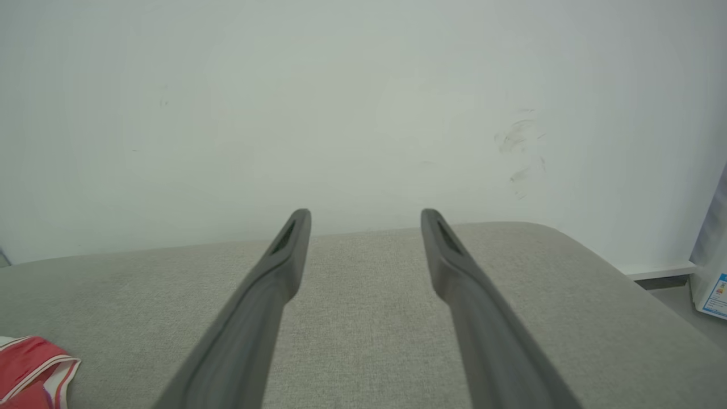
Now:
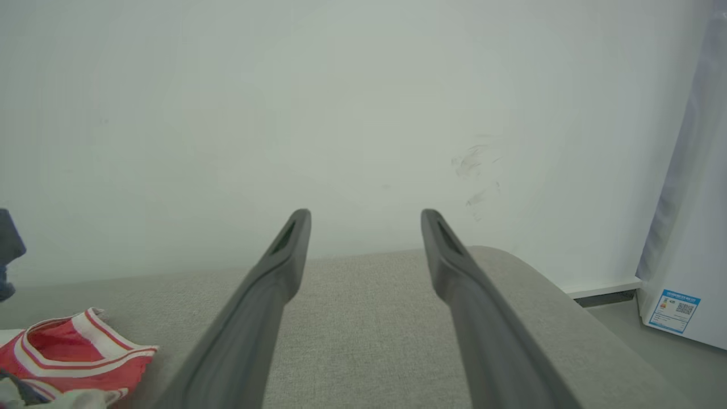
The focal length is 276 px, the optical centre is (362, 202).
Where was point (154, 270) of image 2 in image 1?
[208, 242]
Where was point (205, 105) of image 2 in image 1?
[254, 86]
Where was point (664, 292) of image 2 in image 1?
[722, 276]
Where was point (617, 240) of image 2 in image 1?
[671, 221]
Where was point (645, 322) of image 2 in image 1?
[698, 309]
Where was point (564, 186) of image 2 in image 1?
[615, 162]
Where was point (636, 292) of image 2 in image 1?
[689, 277]
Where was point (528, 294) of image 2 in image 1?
[576, 265]
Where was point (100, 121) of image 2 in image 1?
[160, 103]
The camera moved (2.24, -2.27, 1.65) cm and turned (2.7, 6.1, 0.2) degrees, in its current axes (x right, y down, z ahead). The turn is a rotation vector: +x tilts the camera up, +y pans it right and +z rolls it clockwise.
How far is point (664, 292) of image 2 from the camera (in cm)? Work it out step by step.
Match in image 1: (722, 276)
Lens distortion: too large to triangulate
Estimated depth: about 64.8 cm
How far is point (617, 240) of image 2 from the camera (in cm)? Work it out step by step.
Match in image 1: (671, 221)
Lens distortion: too large to triangulate
Estimated depth: about 72.4 cm
